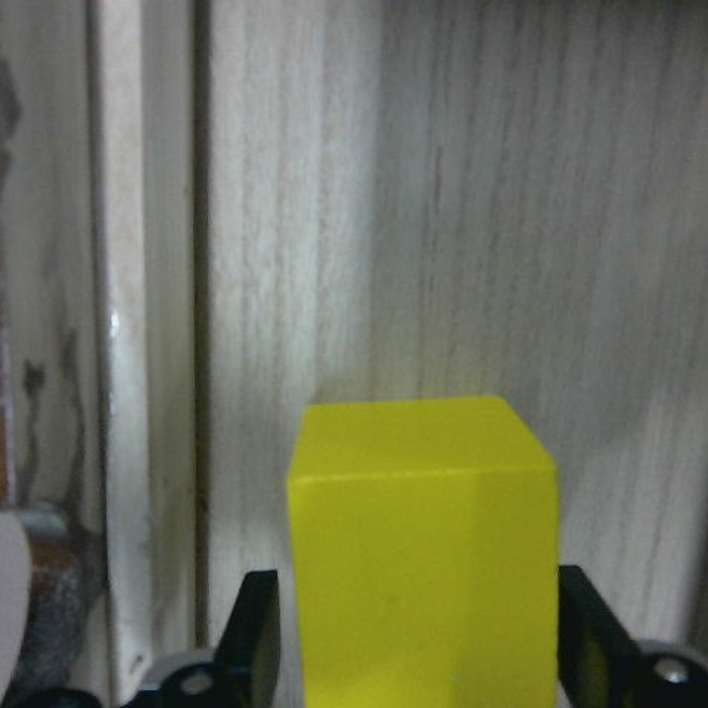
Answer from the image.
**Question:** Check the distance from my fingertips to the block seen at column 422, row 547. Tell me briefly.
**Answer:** The block seen at column 422, row 547 is located 42 millimeters from the end effector's fingertips.

